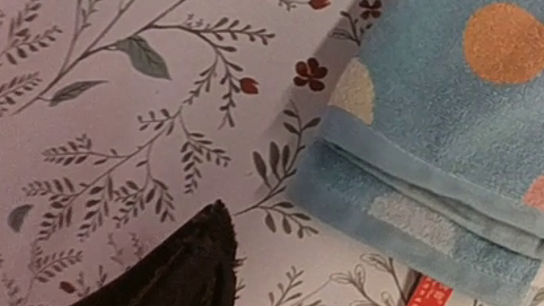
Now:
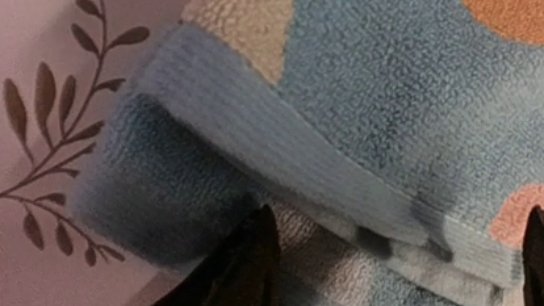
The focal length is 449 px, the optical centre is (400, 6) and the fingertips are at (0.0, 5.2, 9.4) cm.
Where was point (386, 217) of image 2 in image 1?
[446, 190]
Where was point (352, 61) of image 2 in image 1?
[410, 110]
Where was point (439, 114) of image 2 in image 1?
[463, 130]
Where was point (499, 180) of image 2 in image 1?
[525, 168]
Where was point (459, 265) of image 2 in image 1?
[507, 221]
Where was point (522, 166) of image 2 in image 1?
[543, 158]
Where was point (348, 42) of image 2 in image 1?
[406, 102]
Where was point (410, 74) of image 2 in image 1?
[442, 112]
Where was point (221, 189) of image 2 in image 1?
[361, 185]
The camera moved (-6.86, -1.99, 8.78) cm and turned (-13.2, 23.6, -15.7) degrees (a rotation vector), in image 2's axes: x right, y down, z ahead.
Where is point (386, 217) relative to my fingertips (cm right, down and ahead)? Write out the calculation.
In image 1: (446, 190)
Lens distortion: noticeable, but triangulation still works here
With the camera's turn undone = (446, 190) rotated by (13.2, -23.6, 15.7) degrees = (222, 65)
Parallax in x = 222 − 386 = -164 px
Pixels from centre = 222 − 400 = -178 px
Depth = (focal length × move right − pixels from centre × move ahead) ÷ parallax = (449 × (-6.86) − (-178) × 8.78) ÷ (-164) = (-3080.14 − (-1562.84)) ÷ (-164) = -1517.3 ÷ (-164) = 9.3 cm
Right of the camera ≈ -0.3 cm
Down from the camera ≈ 4.7 cm
From the fingertips = (right, down, depth) − fingertips = (-0.3, 4.7, 9.3) − (0.0, 5.2, 9.4) = (-0.3, -0.5, -0.1) cm
Between the fingers? yes
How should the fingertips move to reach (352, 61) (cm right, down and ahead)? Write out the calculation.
In image 1: (410, 110)
Lens distortion: small
With the camera's turn undone = (410, 110) rotated by (13.2, -23.6, 15.7) degrees = (203, -19)
Parallax in x = 203 − 352 = -149 px
Pixels from centre = 203 − 400 = -197 px
Depth = (focal length × move right − pixels from centre × move ahead) ÷ parallax = (449 × (-6.86) − (-197) × 8.78) ÷ (-149) = (-3080.14 − (-1729.66)) ÷ (-149) = -1350.48 ÷ (-149) = 9.1 cm
Right of the camera = (x − centre x) × depth ÷ focal length = (352 − 400) × 9.1 ÷ 449 = -1.0 cm
Down from the camera = (y − centre y) × depth ÷ focal length = (61 − 6) × 9.1 ÷ 449 = 1.1 cm
From the fingertips = (right, down, depth) − fingertips = (-1.0, 1.1, 9.1) − (0.0, 5.2, 9.4) = (-1.0, -4.1, -0.3) cm
Between the fingers? no
